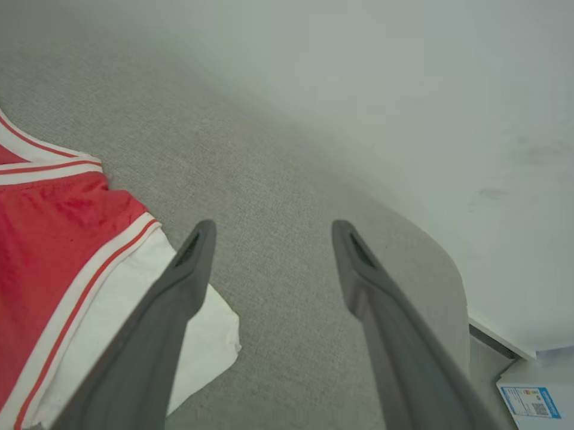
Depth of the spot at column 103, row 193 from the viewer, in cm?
Roughly 23cm from the viewpoint.

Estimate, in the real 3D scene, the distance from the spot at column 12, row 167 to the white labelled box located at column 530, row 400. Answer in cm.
It comes to 112cm.

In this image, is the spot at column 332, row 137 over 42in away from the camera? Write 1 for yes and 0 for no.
0

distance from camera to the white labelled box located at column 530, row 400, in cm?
Looks like 75cm.

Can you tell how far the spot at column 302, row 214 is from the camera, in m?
Depth: 0.33m.

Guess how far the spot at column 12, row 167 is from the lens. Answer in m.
Close to 0.21m.

